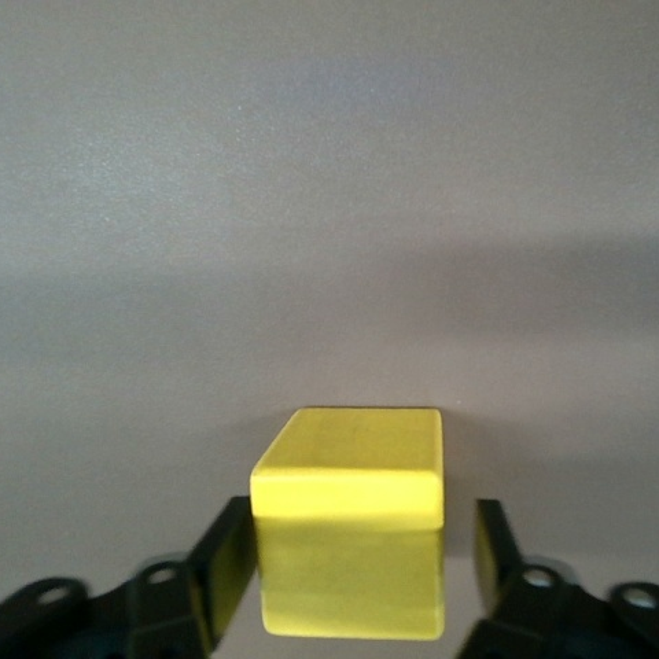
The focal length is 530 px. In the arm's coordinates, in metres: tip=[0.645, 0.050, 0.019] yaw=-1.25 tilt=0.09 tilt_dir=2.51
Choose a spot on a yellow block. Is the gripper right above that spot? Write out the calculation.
Yellow block: pixel (348, 483)
Where the gripper would land: (369, 525)
Gap right in the picture ~ -0.001 m
Gap up in the picture ~ 0.027 m
Picture right, in the arm's axes = (cos(yaw), sin(yaw)) = (cos(-1.25), sin(-1.25)) = (0.315, -0.949)
Picture up, in the arm's axes = (-sin(yaw), cos(yaw)) = (0.949, 0.315)
Move = gap right * picture right + gap up * picture up = -0.001 * (0.315, -0.949) + 0.027 * (0.949, 0.315) = (0.025, 0.009) m
New position = tip + move = (0.645, 0.050) + (0.025, 0.009) = (0.670, 0.059) m
Distance to move = sqrt(0.025**2 + 0.009**2) = 0.027 m
Lined up (within 0.02 m)? 0.027 >= 0.02, so no
